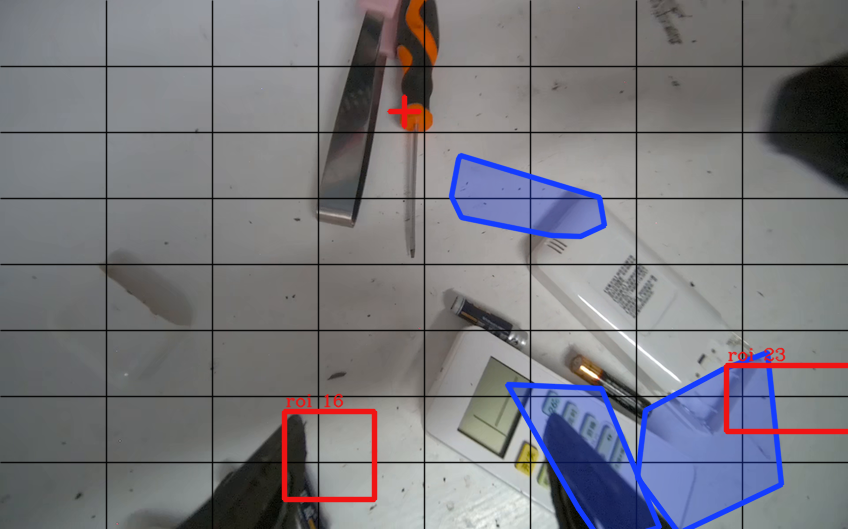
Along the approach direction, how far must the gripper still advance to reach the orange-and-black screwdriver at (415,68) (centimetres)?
13.8 cm
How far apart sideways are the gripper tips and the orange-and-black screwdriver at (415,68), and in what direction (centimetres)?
0.2 cm to the left
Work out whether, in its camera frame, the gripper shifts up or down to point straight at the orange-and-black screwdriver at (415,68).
up
